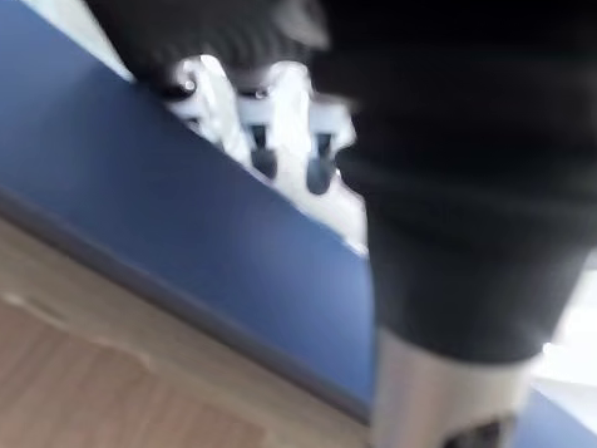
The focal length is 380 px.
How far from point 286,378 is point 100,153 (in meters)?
0.069

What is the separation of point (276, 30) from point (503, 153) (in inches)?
1.76

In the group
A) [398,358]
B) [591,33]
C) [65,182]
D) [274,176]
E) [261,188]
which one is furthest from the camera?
[274,176]

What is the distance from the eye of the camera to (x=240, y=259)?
0.094 metres

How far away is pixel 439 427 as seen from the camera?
0.191ft

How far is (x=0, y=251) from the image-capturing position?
8.5cm

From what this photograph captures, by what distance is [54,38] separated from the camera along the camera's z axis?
94 millimetres

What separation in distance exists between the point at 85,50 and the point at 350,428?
0.120m

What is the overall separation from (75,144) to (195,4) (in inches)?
1.66

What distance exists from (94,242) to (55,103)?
0.033 meters

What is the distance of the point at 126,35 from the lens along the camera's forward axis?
8.0 centimetres

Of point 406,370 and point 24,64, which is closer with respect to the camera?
point 406,370

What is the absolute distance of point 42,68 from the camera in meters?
0.091

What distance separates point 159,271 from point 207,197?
2.3 centimetres

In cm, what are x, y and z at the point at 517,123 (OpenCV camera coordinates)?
(2.5, -1.2, 4.3)

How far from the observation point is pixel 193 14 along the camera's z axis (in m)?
0.070

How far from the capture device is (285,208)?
4.21 inches

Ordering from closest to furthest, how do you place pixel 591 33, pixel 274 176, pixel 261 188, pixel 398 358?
pixel 591 33 < pixel 398 358 < pixel 261 188 < pixel 274 176

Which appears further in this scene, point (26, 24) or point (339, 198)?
point (339, 198)

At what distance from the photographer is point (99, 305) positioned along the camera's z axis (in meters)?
0.089

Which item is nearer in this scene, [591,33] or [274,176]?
[591,33]

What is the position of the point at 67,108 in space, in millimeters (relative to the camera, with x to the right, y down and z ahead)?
(-51, -25, 89)

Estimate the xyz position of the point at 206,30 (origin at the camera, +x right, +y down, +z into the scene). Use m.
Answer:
(-0.017, -0.035, 0.074)
